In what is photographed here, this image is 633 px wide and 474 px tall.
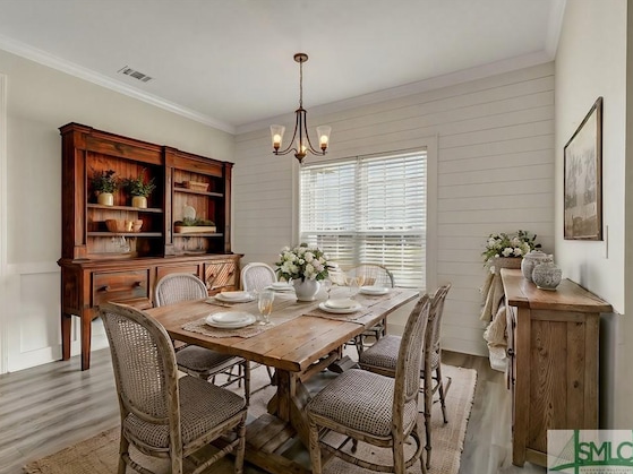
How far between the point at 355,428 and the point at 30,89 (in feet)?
12.9

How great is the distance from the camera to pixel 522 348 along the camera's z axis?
1.84m

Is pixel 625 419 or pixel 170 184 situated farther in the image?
pixel 170 184

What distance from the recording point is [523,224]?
335cm

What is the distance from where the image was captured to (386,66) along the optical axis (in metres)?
3.45

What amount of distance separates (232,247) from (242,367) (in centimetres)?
277

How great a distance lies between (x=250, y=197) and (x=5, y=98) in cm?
291

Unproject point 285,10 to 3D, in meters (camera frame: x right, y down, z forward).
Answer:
(-0.23, -1.70, 2.56)

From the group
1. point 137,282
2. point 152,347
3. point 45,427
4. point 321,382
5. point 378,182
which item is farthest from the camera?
point 378,182

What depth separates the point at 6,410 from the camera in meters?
2.35

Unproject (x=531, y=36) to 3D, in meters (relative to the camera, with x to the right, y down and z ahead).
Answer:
(1.84, -1.72, 3.02)

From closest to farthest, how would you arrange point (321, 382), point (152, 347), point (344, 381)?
point (152, 347), point (344, 381), point (321, 382)

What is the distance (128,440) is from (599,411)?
2.30 m

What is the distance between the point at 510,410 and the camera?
2.49 m

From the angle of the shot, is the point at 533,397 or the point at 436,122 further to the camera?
the point at 436,122

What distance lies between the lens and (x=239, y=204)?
17.2 feet

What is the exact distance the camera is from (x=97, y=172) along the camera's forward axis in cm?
359

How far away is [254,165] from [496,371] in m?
3.95

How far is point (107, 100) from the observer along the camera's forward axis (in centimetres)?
365

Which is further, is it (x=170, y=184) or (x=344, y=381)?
(x=170, y=184)

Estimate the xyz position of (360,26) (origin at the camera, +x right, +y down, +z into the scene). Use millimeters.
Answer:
(353, -1705, 2787)

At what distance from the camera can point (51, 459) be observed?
1837 millimetres

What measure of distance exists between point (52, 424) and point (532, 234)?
164 inches
